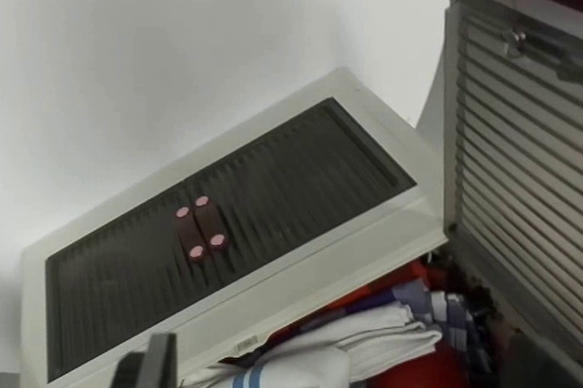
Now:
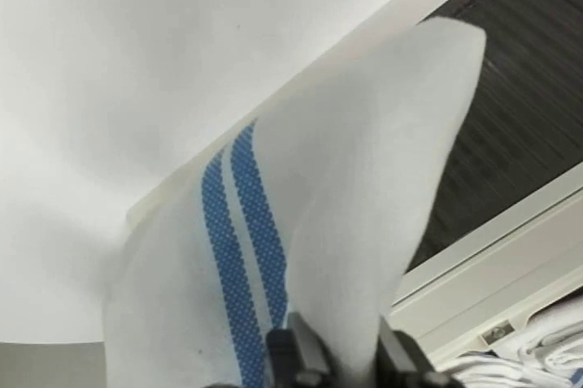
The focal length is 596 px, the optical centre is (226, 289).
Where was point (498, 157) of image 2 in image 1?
[278, 226]
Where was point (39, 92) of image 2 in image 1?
out of view
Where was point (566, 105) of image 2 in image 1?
[325, 196]
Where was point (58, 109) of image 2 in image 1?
out of view
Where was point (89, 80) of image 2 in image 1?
out of view
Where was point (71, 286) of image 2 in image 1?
out of view
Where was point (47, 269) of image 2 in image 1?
out of view
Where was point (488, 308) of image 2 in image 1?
[243, 326]
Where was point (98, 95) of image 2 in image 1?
[6, 146]
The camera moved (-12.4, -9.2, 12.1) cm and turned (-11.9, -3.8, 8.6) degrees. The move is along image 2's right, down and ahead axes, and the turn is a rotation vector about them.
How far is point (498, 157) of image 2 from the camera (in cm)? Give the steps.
In image 1: (278, 226)
Lens distortion: small
With the camera's turn undone = (278, 226) rotated by (11.9, 3.8, -8.6) degrees = (301, 85)
Shift in x = 301 - 498 = -197 px
Pixels from centre = 301 - 226 = 75 px
Depth = (focal length · move right - pixels from centre · move ahead) / shift = (596 · (-12.4) - 75 · 12.1) / (-197) = (-7390.4 - 907.5) / (-197) = -8297.9 / (-197) = 42.1 cm
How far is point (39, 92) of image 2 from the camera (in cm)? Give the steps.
In image 1: out of view, so can't triangulate
Depth ≈ 50.3 cm
